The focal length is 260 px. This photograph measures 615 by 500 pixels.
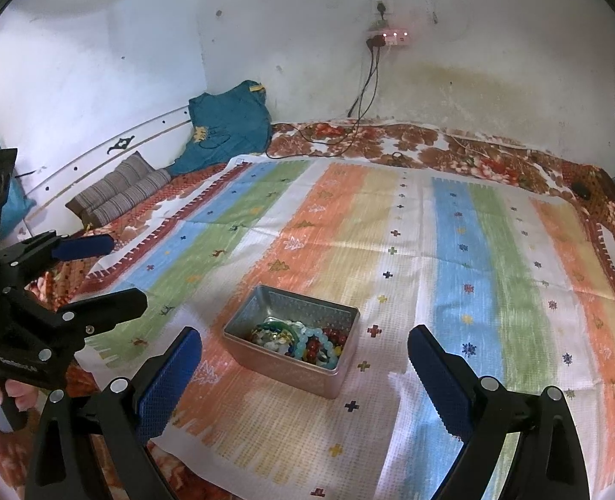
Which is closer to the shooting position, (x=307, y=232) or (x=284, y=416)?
(x=284, y=416)

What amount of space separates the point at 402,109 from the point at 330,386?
3.459 feet

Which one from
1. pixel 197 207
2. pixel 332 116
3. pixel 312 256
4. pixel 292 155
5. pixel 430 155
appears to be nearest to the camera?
pixel 312 256

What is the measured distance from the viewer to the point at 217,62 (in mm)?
1094

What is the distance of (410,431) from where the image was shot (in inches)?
8.67

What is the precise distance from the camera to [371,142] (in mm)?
919

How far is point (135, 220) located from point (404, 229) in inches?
29.45

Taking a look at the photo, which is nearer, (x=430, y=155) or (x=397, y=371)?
(x=397, y=371)

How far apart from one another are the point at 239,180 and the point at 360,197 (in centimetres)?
40.2

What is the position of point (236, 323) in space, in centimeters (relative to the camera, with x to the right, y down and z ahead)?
(-8.9, 9.1, 30.9)

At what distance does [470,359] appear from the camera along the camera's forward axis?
27.8 centimetres

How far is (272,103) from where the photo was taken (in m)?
1.147

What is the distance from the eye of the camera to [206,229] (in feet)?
1.929

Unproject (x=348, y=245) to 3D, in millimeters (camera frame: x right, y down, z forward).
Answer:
(77, -9, 492)

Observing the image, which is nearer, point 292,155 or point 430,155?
point 430,155

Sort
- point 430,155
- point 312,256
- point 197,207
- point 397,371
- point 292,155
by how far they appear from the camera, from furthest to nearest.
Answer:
point 292,155, point 430,155, point 197,207, point 312,256, point 397,371

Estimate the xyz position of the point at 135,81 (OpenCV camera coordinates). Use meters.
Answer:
(-0.780, -0.777, 0.819)

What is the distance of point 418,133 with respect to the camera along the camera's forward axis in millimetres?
887

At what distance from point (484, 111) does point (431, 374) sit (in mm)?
1114

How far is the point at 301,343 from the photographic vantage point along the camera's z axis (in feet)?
1.071

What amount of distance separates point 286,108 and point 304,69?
22.2 cm

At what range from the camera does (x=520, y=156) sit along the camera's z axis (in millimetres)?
707

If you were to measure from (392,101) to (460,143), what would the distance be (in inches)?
12.90
